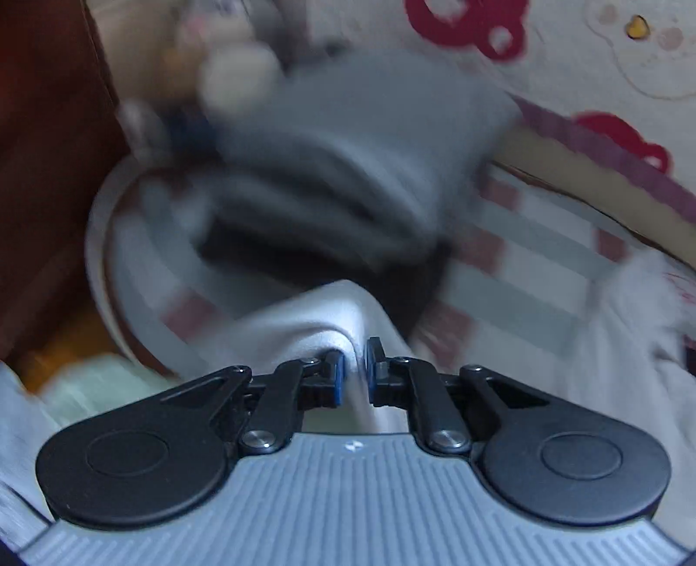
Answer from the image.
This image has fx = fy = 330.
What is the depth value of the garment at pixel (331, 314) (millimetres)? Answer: 147mm
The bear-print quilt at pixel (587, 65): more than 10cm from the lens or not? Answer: Yes
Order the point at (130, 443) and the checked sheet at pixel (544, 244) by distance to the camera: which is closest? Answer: The point at (130, 443)
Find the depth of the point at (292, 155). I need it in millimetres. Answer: 192mm
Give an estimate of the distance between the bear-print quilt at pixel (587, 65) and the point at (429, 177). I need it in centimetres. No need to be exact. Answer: 38cm
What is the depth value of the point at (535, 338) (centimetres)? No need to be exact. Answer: 31cm
